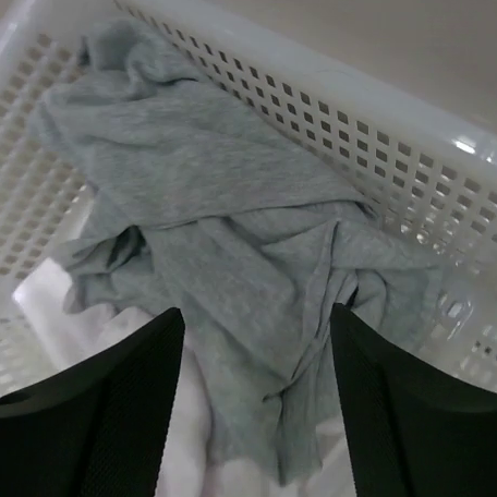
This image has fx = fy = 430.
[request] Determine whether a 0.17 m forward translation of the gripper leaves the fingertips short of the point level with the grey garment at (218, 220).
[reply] No
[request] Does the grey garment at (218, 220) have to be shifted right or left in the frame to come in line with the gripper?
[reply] right
